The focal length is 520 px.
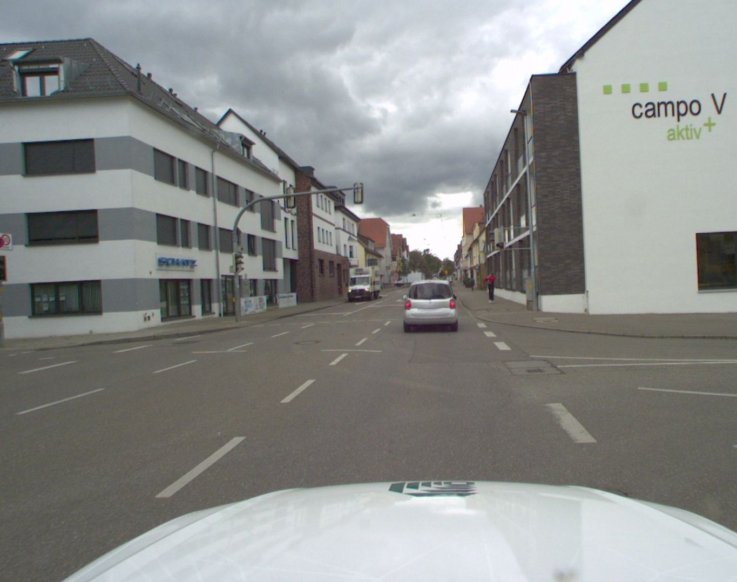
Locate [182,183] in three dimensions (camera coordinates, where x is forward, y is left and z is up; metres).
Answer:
(25.77, 8.56, 5.04)

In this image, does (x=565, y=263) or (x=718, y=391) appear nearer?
(x=718, y=391)

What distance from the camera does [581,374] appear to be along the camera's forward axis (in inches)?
305

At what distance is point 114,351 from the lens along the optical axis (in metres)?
15.2

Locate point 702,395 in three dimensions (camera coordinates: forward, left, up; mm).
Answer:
(6134, -4191, -1287)

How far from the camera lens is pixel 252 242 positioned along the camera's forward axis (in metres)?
34.6

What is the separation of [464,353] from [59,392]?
6.97 metres

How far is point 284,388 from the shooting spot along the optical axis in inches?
307

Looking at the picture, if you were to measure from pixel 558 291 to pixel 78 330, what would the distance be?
19.0 metres

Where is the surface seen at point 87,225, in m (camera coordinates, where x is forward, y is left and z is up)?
(21.98, 10.86, 2.54)

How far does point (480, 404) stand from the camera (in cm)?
633

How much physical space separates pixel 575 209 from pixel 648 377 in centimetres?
1415

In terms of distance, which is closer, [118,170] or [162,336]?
[162,336]

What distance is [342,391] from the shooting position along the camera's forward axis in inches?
292

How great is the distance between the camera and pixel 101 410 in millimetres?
7169

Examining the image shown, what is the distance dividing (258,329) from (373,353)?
9.96 m

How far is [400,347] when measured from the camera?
1207 cm

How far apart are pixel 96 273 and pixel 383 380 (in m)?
17.6

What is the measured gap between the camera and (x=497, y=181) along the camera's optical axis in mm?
38484

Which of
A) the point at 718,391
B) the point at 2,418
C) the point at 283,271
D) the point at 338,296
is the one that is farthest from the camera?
the point at 338,296

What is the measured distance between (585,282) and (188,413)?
17385mm

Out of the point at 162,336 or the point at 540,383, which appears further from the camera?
the point at 162,336

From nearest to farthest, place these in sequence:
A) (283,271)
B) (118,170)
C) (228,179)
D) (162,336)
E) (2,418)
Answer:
(2,418)
(162,336)
(118,170)
(228,179)
(283,271)
